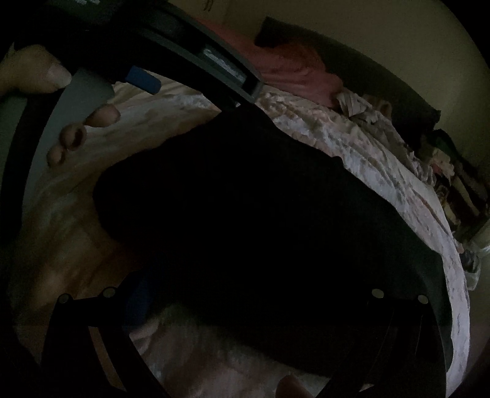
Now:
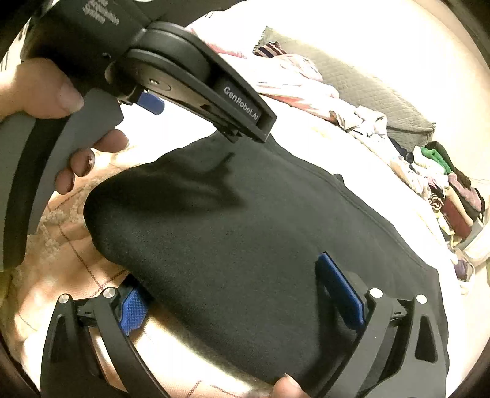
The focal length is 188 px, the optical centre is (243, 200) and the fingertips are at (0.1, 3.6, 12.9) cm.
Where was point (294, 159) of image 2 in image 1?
[294, 141]
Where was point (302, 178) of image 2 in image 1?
[301, 159]
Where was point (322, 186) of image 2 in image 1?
[321, 169]
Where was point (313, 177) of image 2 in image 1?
[312, 159]
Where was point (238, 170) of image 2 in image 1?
[241, 151]
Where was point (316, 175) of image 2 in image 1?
[315, 157]
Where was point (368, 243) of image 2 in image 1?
[370, 229]
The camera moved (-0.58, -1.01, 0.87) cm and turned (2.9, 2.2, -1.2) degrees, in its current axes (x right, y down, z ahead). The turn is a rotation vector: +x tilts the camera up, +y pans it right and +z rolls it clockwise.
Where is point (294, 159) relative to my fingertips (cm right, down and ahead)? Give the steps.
Same point in image 1: (294, 141)
Lens distortion: small
Corrected for the turn = (294, 141) rotated by (-2.9, -2.2, 1.2) degrees = (287, 153)
Parallax in x = 287 − 294 = -7 px, too small to triangulate
Estimated depth ≈ 20.9 cm
Right of the camera ≈ 5.8 cm
Down from the camera ≈ -4.8 cm
Offset = (right, down, depth) − fingertips = (5.8, -4.8, 20.9) − (0.1, 3.6, 12.9) = (5.7, -8.4, 8.0) cm
If I closed now, would that point be between the fingertips? no
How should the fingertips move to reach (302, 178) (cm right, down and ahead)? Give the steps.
Same point in image 1: (301, 159)
Lens distortion: too large to triangulate
Estimated depth ≈ 18.8 cm
Right of the camera ≈ 6.1 cm
Down from the camera ≈ -2.4 cm
Offset = (right, down, depth) − fingertips = (6.1, -2.4, 18.8) − (0.1, 3.6, 12.9) = (6.0, -6.0, 5.9) cm
If I closed now, would that point be between the fingertips? no
